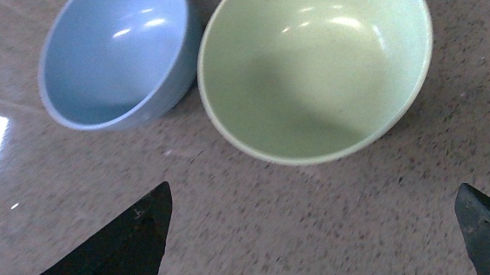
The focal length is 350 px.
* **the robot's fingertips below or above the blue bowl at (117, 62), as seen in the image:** below
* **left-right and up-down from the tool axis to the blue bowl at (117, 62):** 14.6 cm to the left, 4.0 cm down
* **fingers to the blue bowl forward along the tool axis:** 20.3 cm
